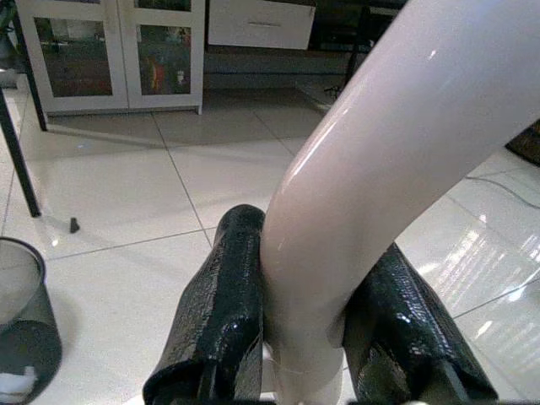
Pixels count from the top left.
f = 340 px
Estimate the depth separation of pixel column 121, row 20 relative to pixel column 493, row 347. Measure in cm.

How much farther pixel column 121, row 20 is than pixel column 493, row 347 from the camera: 41.1 centimeters.

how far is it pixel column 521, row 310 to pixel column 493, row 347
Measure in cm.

In the real scene, pixel column 521, row 310 and pixel column 493, row 347 are separated by 18.2 centimeters, point to point.

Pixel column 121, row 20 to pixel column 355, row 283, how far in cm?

A straight line from pixel column 121, row 20 to pixel column 355, row 283 would be 145.9 centimeters long.

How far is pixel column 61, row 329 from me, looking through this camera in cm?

The camera sees pixel column 61, row 329 at a depth of 72.8 centimeters.

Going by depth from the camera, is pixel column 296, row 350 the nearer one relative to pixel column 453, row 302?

yes

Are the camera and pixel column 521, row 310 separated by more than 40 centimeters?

yes

